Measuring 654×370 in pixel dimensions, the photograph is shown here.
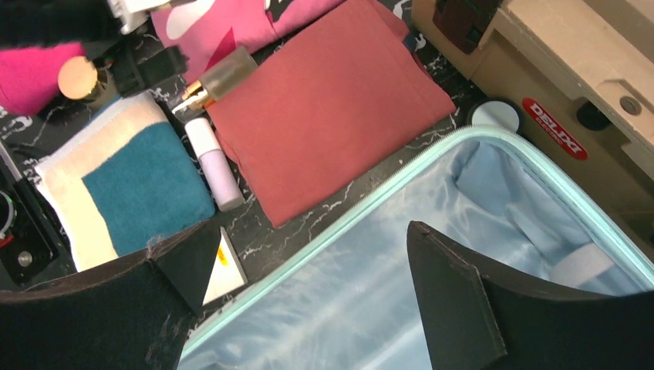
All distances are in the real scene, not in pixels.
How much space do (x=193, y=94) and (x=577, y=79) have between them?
384 mm

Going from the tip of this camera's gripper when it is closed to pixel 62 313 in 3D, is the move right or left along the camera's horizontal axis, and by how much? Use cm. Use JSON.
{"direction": "left", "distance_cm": 4.1}

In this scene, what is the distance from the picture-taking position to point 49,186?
41.5 cm

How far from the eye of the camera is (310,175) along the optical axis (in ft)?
1.289

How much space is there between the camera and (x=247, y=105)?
40.6 cm

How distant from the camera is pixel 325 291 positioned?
0.378 meters

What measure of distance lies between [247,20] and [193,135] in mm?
155

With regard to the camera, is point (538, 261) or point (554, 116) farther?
point (538, 261)

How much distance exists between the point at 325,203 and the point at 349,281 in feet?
0.314

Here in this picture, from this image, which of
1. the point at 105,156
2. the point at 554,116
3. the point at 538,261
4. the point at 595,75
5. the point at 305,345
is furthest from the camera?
the point at 105,156

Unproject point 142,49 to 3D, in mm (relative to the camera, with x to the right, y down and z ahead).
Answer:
(-256, -192, 458)

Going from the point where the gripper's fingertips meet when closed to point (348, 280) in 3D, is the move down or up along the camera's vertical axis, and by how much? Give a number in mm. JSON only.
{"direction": "down", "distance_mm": 87}

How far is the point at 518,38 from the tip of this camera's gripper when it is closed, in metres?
0.204

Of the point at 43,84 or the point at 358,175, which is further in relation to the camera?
the point at 43,84

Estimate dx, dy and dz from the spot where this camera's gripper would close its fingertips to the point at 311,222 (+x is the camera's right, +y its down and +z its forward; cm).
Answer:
(-1.1, 2.3, 25.5)

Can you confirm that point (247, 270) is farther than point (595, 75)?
Yes

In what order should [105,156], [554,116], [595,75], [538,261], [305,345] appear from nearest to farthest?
[595,75]
[554,116]
[538,261]
[305,345]
[105,156]

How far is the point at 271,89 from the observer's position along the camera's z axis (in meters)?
0.403

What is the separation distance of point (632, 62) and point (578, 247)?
157 mm

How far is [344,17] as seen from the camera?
396 mm

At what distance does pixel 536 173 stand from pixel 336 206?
0.687 feet

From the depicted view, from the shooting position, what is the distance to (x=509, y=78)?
31.7cm

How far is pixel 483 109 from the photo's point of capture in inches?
13.57

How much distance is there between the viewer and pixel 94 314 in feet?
0.229

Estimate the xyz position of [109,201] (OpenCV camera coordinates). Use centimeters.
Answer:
(-26.3, 1.6, 40.0)

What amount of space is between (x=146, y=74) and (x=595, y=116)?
0.359 metres

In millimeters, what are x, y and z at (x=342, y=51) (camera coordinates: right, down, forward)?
(18, -162, 393)
